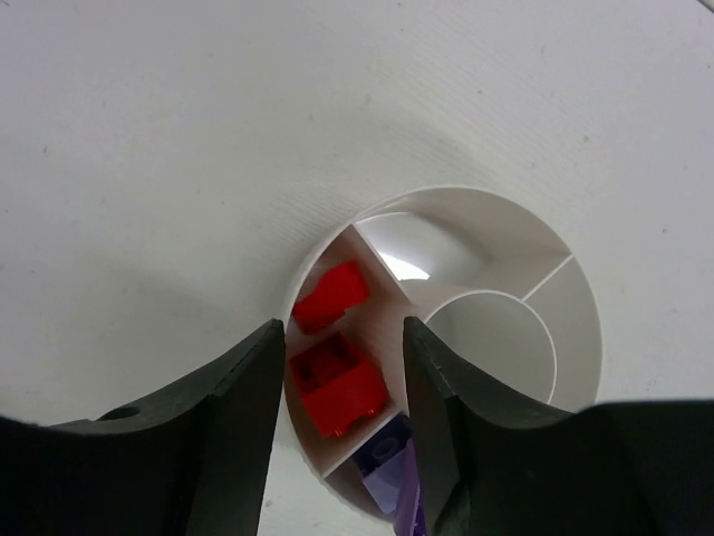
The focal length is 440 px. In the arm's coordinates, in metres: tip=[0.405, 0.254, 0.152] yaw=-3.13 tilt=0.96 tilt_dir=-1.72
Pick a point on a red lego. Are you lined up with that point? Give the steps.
Red lego: at (340, 385)
Going straight down, the gripper lands at: (323, 321)
Gap right in the image ≈ 0.004 m
Gap up in the image ≈ -0.025 m
Image right, in the arm's axes = (cos(yaw), sin(yaw)) = (cos(-3.13), sin(-3.13)) = (-1.000, -0.012)
Image up, in the arm's axes = (-sin(yaw), cos(yaw)) = (0.012, -1.000)
Move = gap right × image right + gap up × image up = 0.004 × (-1.000, -0.012) + (-0.025) × (0.012, -1.000) = (-0.004, 0.025) m
Target = tip + move = (0.405, 0.254) + (-0.004, 0.025) = (0.401, 0.279) m
Length of the move = √((-0.004)² + 0.025²) = 0.025 m
Lined up (within 0.02 m)? 0.025 ≥ 0.02, so no
